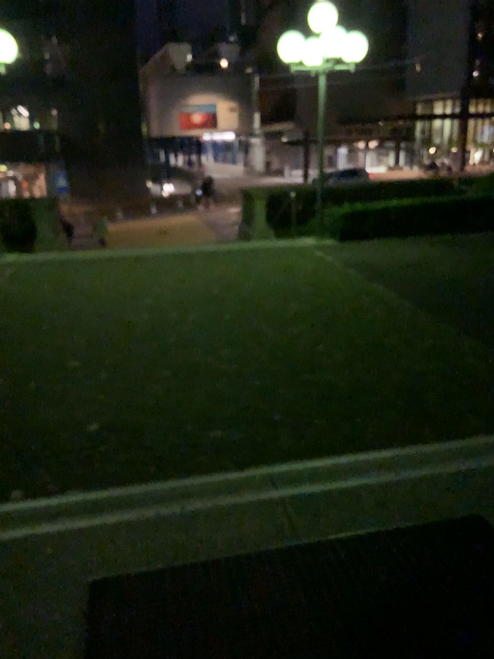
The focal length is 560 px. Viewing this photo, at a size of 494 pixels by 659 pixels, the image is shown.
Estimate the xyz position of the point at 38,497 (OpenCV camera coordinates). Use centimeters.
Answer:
(-115, 97, 311)

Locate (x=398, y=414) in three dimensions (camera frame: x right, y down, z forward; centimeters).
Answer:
(110, 66, 401)

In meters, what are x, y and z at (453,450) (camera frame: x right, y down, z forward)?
(1.04, 0.65, 2.81)

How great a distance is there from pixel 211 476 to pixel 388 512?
3.01ft

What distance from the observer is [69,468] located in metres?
3.44

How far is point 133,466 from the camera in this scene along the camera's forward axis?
3479 mm

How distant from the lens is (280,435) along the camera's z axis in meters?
3.79

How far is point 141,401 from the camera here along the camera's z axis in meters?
4.36

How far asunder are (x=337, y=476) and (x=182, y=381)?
2.31 metres

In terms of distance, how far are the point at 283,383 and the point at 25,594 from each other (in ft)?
9.55

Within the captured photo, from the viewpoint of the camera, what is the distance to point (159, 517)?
2334 mm

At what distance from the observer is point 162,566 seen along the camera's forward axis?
205 centimetres

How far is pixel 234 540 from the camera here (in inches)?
85.4

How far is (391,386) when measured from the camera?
4.47 metres

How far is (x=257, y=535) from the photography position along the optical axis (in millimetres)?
2195
